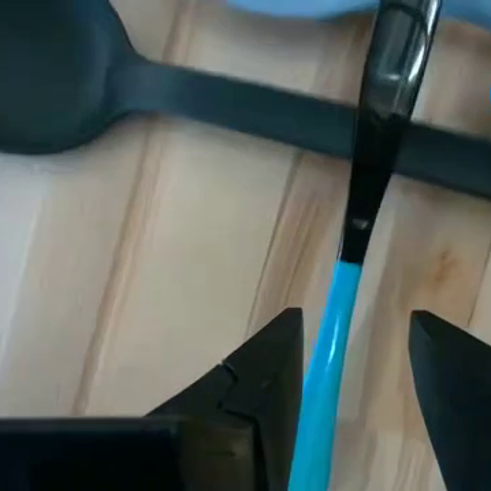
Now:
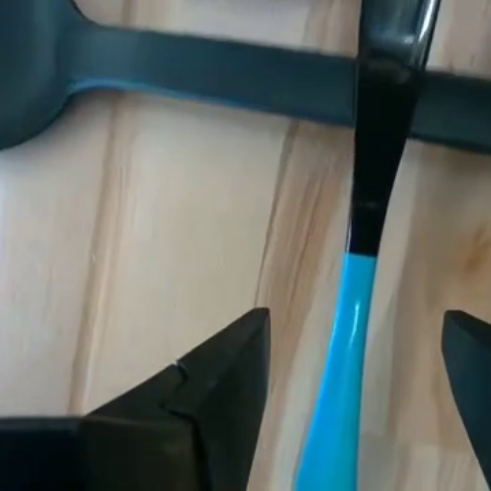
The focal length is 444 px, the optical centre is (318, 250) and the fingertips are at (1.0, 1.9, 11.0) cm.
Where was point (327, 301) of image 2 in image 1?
[317, 300]
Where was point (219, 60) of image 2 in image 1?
[242, 98]
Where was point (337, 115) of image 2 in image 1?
[337, 148]
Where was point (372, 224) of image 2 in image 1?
[361, 239]
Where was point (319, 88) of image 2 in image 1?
[324, 127]
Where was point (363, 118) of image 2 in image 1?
[359, 150]
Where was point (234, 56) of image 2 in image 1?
[256, 97]
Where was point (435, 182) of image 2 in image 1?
[411, 210]
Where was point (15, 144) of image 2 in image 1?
[65, 149]
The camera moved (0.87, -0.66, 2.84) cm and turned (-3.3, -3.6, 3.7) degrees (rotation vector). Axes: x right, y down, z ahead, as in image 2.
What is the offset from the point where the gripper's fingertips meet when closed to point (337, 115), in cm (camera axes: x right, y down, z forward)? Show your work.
In image 1: (337, 148)
Lens distortion: small
Without the rotation = (337, 148) rotated by (3.3, 3.6, -3.7) degrees = (358, 118)
Parallax in x = 358 - 337 = 21 px
Pixels from centre = 358 - 318 = 40 px
Depth = (focal length × move right - pixels from centre × move ahead) / parallax = (444 × 0.87 - 40 × 2.84) / 21 = (386.28 - 113.6) / 21 = 272.68 / 21 = 13.0 cm
Right of the camera = (x - centre x) × depth / focal length = (337 - 318) × 13.0 / 444 = 0.6 cm
Down from the camera = (y - centre y) × depth / focal length = (115 - 250) × 13.0 / 444 = -4.0 cm
Offset = (right, down, depth) - fingertips = (0.6, -4.0, 13.0) - (1.0, 1.9, 11.0) = (-0.4, -5.9, 2.0) cm
Between the fingers? no
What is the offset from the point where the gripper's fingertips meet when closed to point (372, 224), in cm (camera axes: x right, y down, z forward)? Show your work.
In image 1: (361, 239)
Lens distortion: small
Without the rotation = (361, 239) rotated by (3.3, 3.6, -3.7) degrees = (388, 209)
Parallax in x = 388 - 372 = 16 px
Pixels from centre = 388 - 318 = 70 px
Depth = (focal length × move right - pixels from centre × move ahead) / parallax = (444 × 0.87 - 70 × 2.84) / 16 = (386.28 - 198.8) / 16 = 187.48 / 16 = 11.7 cm
Right of the camera = (x - centre x) × depth / focal length = (372 - 318) × 11.7 / 444 = 1.4 cm
Down from the camera = (y - centre y) × depth / focal length = (224 - 250) × 11.7 / 444 = -0.7 cm
Offset = (right, down, depth) - fingertips = (1.4, -0.7, 11.7) - (1.0, 1.9, 11.0) = (0.4, -2.6, 0.7) cm
Between the fingers? no
